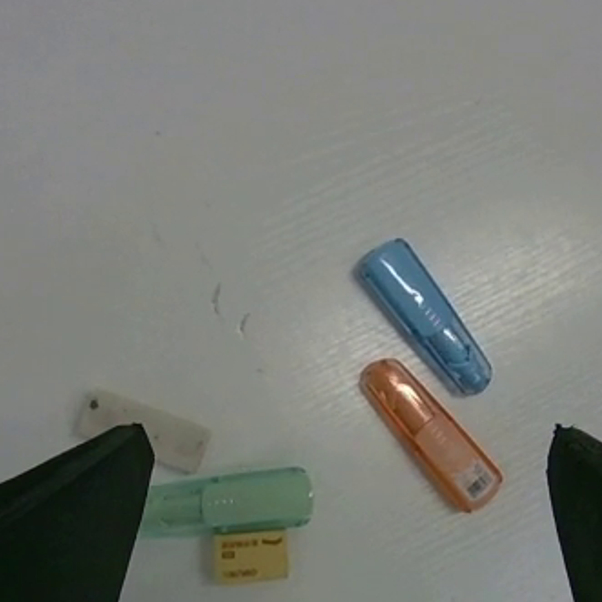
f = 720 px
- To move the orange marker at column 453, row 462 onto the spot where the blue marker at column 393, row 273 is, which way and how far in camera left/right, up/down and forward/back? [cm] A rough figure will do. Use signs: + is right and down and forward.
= (-3, -9, 0)
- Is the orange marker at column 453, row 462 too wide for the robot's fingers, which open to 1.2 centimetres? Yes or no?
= Yes.
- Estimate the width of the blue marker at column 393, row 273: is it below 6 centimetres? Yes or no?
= Yes.
